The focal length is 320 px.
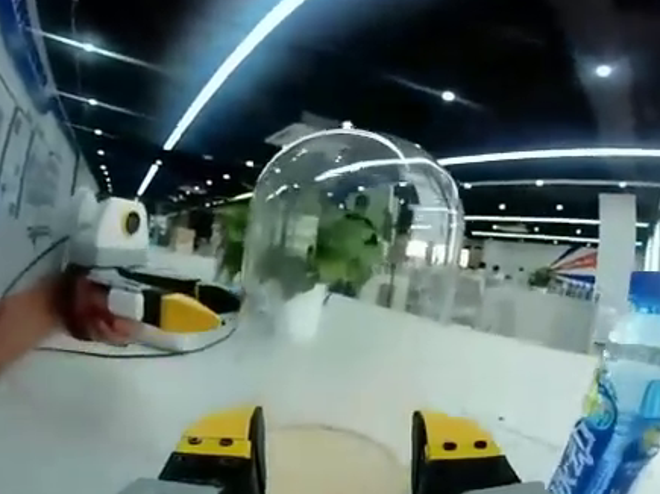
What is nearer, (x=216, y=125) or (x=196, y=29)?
(x=196, y=29)

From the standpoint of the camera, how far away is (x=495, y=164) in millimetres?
3978

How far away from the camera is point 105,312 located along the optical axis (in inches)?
8.22

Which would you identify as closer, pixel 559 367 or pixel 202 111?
pixel 559 367

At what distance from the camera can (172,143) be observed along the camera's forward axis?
4.57 metres

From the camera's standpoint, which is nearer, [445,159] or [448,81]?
[448,81]

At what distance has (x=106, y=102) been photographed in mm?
3338

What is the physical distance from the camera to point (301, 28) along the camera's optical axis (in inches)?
91.06

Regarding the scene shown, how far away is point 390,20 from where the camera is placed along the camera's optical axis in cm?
209.1

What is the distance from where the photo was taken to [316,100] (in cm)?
339.1

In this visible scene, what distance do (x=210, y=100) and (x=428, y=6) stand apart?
2.77m

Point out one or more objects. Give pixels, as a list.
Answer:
- white table (70, 444)
- glass dome cover (354, 238)

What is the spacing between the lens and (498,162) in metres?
3.94

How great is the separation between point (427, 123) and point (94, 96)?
4388 mm

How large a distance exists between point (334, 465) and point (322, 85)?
11.295 feet

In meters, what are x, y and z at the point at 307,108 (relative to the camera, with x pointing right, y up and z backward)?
(-0.276, 1.647, -3.563)

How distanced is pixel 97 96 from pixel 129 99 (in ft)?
1.78

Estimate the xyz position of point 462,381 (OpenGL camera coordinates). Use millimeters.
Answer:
(235, -240, -505)
